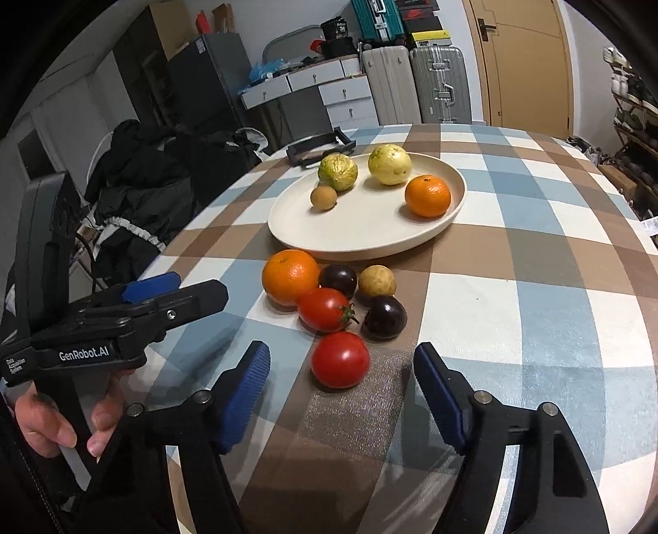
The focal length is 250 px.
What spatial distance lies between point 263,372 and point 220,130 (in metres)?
2.303

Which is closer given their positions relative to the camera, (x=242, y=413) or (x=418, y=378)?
(x=242, y=413)

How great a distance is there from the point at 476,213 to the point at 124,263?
0.843 m

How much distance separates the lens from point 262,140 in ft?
3.120

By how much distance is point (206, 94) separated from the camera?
4.630 feet

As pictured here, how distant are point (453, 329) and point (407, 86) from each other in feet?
5.663

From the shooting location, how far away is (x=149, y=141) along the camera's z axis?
1.768 feet

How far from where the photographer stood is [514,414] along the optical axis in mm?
63

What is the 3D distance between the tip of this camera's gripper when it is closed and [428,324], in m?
0.057

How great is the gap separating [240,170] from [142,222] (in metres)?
0.371

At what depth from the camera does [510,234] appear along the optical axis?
0.180 meters

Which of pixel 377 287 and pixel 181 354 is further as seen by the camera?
pixel 181 354

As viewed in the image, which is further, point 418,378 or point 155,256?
point 155,256

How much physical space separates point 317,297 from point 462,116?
1763mm

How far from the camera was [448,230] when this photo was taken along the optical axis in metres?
0.201

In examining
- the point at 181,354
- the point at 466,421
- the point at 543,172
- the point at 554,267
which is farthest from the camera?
the point at 543,172

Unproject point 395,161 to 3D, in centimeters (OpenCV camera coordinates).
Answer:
(5.6, -12.8, 23.6)

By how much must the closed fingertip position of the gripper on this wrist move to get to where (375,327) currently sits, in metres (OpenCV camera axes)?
(0.018, -0.012, 0.012)

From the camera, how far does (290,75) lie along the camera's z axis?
1.290 m

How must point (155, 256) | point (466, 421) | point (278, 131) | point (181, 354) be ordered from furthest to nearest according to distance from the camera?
point (278, 131) > point (155, 256) > point (181, 354) > point (466, 421)

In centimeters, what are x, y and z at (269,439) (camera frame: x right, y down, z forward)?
(-4.2, 8.9, 12.1)

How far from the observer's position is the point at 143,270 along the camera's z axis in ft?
1.864

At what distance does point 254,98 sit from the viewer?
1.445 m

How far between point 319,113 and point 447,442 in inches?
95.35

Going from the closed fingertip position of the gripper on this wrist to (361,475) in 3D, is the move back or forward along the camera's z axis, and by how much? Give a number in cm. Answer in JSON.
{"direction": "back", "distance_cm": 3.1}

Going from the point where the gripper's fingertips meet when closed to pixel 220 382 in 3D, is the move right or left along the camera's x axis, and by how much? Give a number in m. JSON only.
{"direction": "left", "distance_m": 0.046}

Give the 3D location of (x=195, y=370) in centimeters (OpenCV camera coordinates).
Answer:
(-11.5, 6.8, 16.7)
